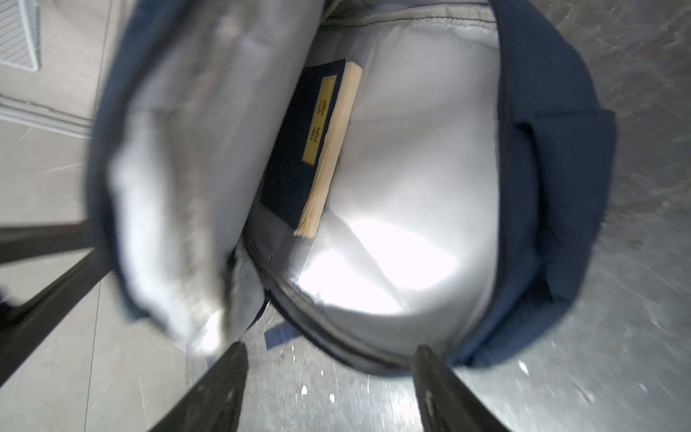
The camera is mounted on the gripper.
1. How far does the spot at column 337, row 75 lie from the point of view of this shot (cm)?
25.8
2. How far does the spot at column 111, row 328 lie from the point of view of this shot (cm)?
62.1
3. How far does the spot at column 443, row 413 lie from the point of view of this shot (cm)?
7.4
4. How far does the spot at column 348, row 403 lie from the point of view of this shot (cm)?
27.3
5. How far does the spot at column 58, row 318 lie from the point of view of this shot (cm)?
10.1
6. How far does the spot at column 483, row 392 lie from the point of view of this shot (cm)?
18.8
